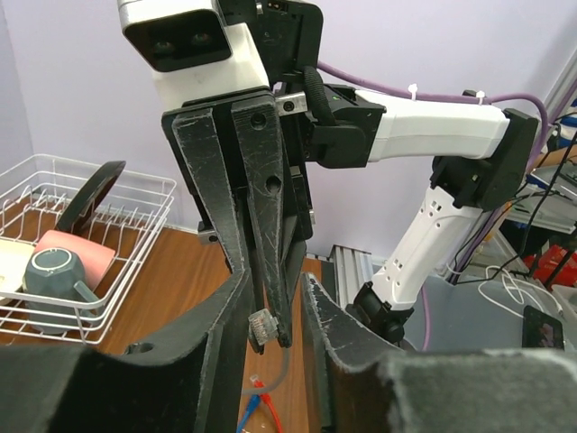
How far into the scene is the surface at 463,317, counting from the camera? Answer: It's 78.2 cm away.
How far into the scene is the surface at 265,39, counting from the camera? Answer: It's 23.0 cm away.
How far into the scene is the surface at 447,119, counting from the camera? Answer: It's 35.0 cm away.
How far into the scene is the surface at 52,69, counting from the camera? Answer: It's 70.4 cm away.
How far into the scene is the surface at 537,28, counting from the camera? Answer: It's 62.3 cm away.
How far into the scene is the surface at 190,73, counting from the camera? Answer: It's 18.3 cm away.
